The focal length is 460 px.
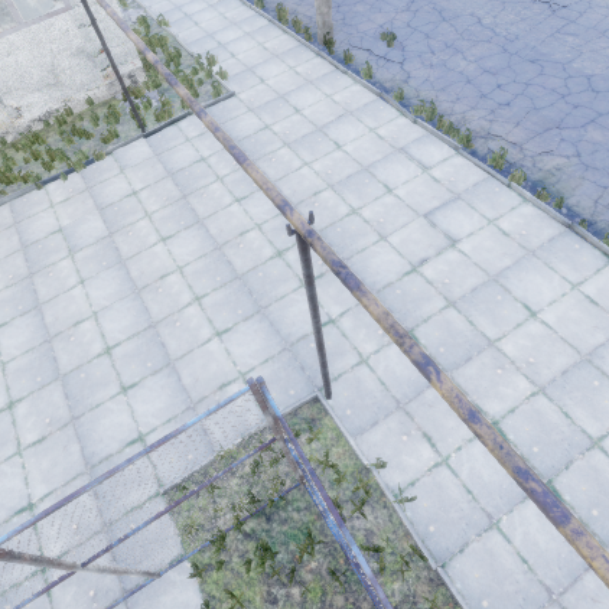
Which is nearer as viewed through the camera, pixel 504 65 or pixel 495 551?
pixel 495 551

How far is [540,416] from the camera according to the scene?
7.70m

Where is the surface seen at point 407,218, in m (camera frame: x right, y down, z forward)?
(2.22, -1.91, 10.05)

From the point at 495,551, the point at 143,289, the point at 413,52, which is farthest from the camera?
the point at 413,52

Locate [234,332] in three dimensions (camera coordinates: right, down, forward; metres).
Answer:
(-1.39, 0.51, 9.01)

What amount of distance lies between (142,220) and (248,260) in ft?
10.2

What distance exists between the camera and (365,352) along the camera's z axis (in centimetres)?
853

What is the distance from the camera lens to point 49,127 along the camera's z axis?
527 inches

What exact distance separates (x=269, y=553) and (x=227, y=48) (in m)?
14.6

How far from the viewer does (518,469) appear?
304 centimetres

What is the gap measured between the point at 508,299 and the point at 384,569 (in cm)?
501

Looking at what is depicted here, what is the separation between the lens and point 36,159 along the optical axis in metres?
12.5

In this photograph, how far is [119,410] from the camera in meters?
8.41

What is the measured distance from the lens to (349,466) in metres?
7.57

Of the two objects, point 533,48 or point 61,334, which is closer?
point 61,334

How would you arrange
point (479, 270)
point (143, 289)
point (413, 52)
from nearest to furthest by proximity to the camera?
point (479, 270) < point (143, 289) < point (413, 52)

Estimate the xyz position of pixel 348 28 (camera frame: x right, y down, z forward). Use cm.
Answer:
(143, -912, 1450)

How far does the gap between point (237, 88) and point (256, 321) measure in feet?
26.8

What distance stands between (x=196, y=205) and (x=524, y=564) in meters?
9.12

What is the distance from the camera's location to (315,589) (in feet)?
22.3

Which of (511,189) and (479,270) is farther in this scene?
(511,189)

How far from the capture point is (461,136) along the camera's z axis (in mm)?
10899

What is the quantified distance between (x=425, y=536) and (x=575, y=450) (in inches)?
103
